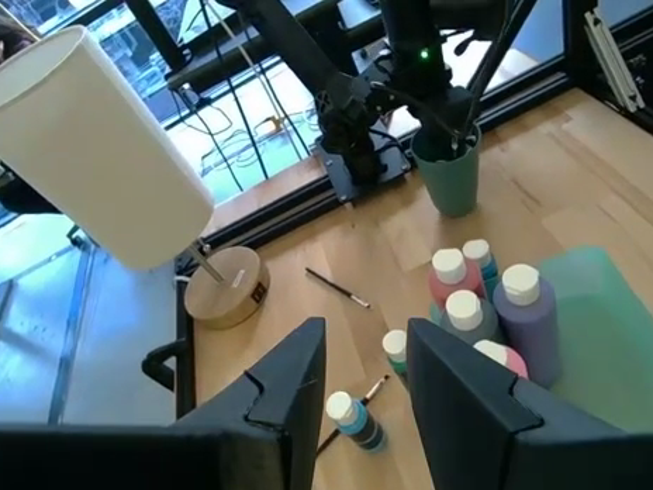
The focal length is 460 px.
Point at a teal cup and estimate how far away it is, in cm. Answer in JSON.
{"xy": [448, 175], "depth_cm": 57.6}
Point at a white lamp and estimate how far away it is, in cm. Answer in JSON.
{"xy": [54, 110], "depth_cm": 42.4}
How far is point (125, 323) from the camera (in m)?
2.208
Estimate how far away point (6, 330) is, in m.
2.612
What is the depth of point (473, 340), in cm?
37.4
